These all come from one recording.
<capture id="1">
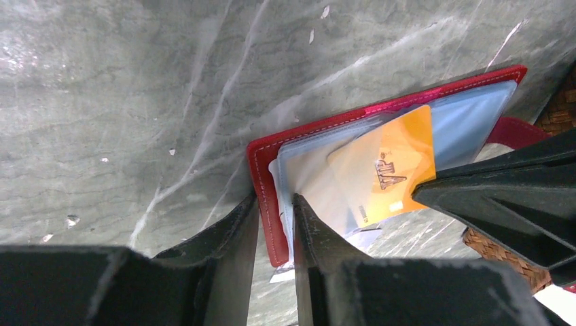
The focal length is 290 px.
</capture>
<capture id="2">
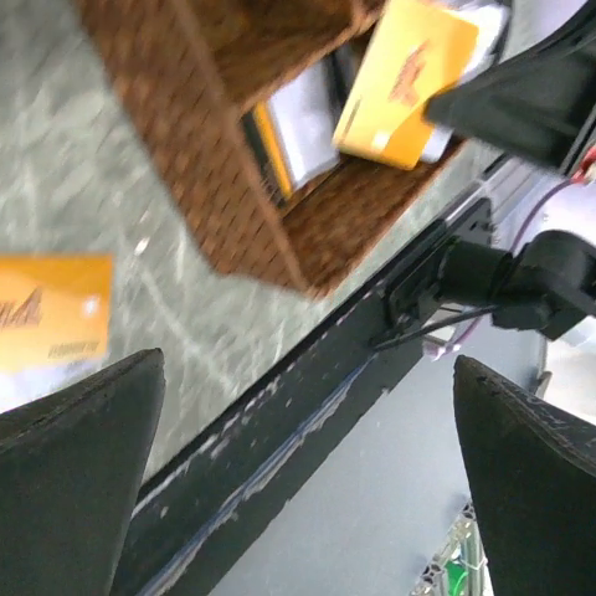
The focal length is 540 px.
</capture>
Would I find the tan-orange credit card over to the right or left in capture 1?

Right

